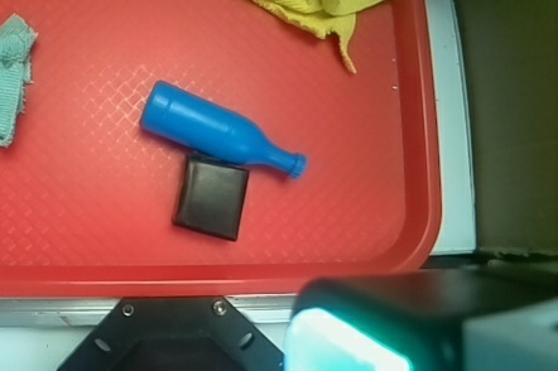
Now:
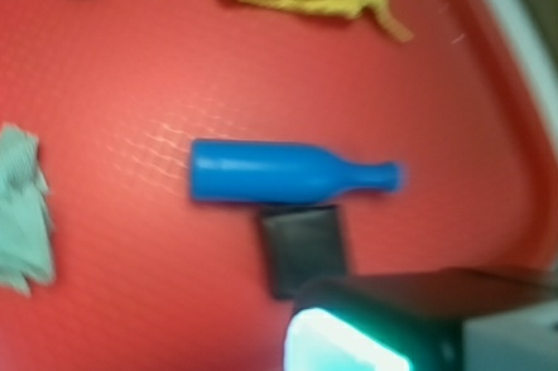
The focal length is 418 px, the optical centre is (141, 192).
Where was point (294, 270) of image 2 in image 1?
[197, 208]
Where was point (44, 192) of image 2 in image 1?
[26, 80]
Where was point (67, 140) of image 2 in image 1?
[59, 46]
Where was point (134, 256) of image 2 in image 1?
[78, 157]
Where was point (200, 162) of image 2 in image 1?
[155, 97]
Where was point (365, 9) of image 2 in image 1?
[331, 35]
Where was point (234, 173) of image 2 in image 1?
[179, 115]
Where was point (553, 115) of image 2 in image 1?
[450, 176]
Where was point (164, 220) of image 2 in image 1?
[113, 138]
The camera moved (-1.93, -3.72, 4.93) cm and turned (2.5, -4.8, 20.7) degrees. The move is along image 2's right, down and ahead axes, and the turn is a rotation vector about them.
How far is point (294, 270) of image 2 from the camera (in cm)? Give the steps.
In image 1: (197, 208)
Lens distortion: small
With the camera's turn undone = (197, 208) rotated by (-2.5, 4.8, -20.7) degrees = (238, 199)
Disparity in y = 199 - 270 = -71 px
Pixels from centre = 199 - 192 = 7 px
Depth = (focal length * move down - pixels from centre * move ahead) / disparity = (418 * (-3.72) - 7 * 4.93) / (-71) = (-1554.96 - 34.51) / (-71) = -1589.47 / (-71) = 22.4 cm
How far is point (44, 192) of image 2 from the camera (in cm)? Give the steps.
In image 1: (26, 80)
Lens distortion: small
With the camera's turn undone = (26, 80) rotated by (-2.5, 4.8, -20.7) degrees = (35, 141)
Disparity in y = 141 - 192 = -51 px
Pixels from centre = 141 - 192 = -51 px
Depth = (focal length * move down - pixels from centre * move ahead) / disparity = (418 * (-3.72) - (-51) * 4.93) / (-51) = (-1554.96 - (-251.43)) / (-51) = -1303.53 / (-51) = 25.6 cm
